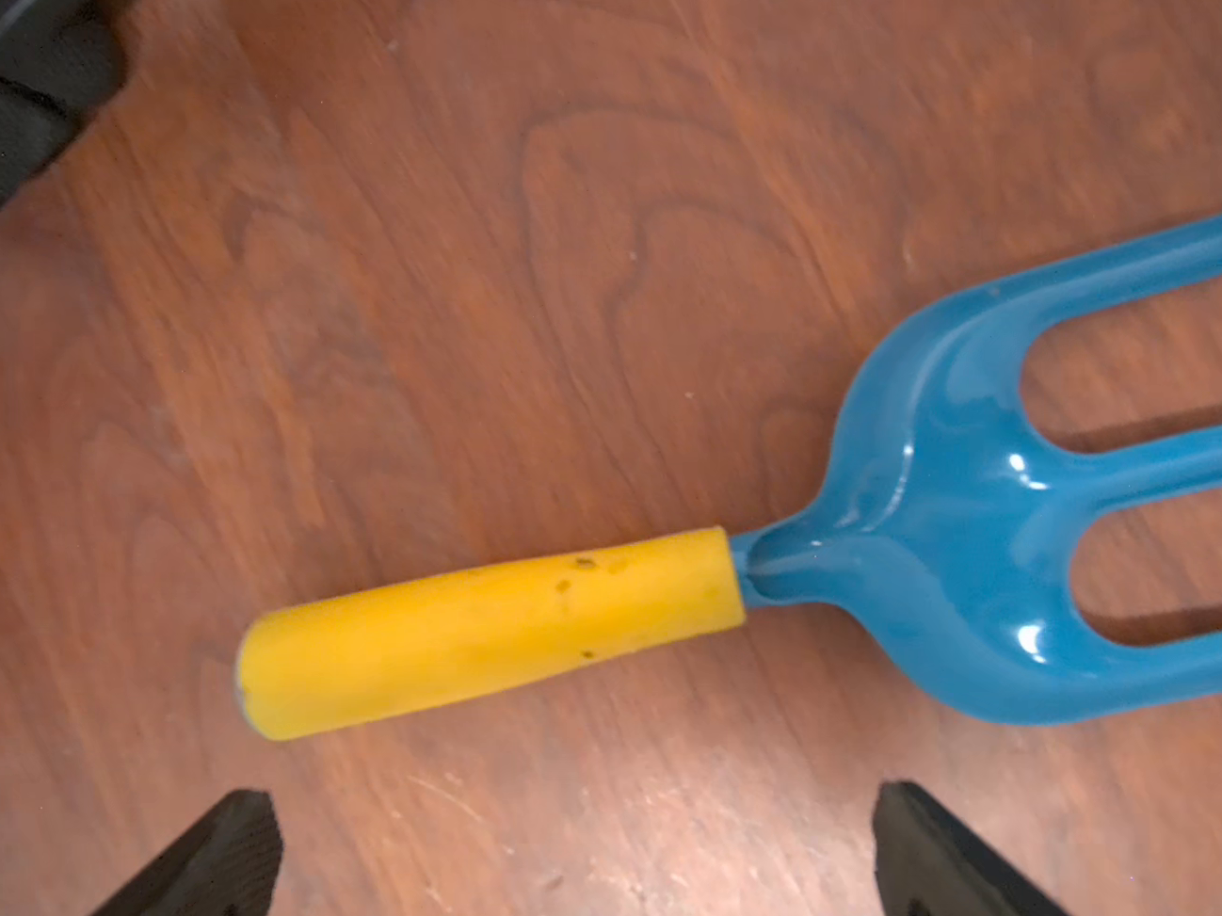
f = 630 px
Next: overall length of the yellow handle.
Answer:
Approx. 10.1cm
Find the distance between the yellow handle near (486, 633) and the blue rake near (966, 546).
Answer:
Approx. 8.8cm
